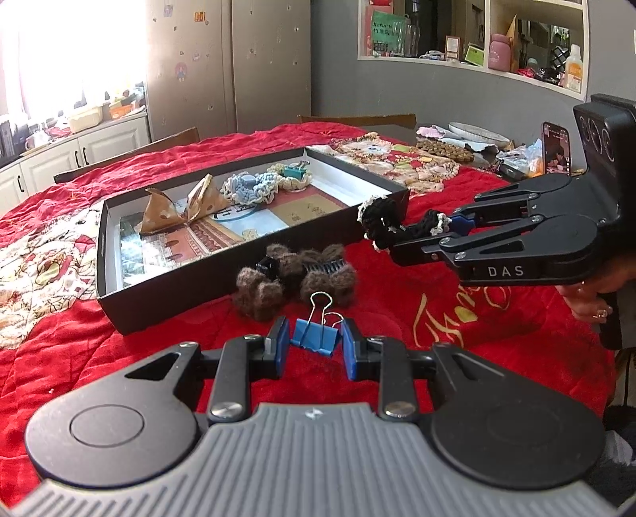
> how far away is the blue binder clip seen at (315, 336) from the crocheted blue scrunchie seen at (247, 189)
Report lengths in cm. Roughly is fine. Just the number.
26
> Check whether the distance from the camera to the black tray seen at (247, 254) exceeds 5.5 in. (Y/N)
Y
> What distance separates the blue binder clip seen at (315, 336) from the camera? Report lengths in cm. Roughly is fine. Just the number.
14
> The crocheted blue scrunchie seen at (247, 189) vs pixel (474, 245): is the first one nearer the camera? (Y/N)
N
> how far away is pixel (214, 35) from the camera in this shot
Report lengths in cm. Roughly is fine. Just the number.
110
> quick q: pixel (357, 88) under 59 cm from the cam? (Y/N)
N
